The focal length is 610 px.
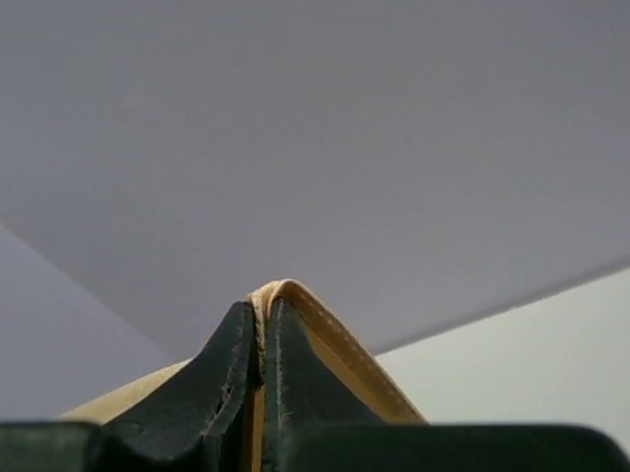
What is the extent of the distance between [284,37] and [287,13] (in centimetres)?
3.1

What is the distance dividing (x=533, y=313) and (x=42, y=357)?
0.793 metres

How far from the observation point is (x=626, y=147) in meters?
0.745

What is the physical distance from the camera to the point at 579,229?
32.81 inches

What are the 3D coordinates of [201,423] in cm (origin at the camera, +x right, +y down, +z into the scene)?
(-1.4, 2.4, 7.6)

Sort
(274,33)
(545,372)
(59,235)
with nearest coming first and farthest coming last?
(274,33)
(545,372)
(59,235)

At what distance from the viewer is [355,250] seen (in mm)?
935

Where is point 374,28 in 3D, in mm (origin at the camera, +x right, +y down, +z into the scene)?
(68, -238, 702)

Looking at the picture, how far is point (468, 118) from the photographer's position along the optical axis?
0.757m

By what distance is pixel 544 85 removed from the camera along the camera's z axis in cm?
71.2

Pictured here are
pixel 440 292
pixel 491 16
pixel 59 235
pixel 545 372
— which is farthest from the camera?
pixel 59 235

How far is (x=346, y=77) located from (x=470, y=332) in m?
0.444

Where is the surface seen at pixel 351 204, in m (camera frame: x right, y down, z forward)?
(0.051, -0.045, 0.879)

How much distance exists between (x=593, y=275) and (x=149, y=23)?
691 millimetres

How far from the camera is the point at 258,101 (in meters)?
0.792

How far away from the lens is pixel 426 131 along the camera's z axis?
781 millimetres

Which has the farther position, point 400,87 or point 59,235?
point 59,235

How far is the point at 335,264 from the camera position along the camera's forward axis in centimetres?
96.1

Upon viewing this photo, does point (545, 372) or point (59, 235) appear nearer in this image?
point (545, 372)

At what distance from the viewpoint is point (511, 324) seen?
905 mm

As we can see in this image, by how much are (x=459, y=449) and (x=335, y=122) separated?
0.776 m

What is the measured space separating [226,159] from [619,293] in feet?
1.845

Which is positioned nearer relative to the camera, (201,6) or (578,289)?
(201,6)
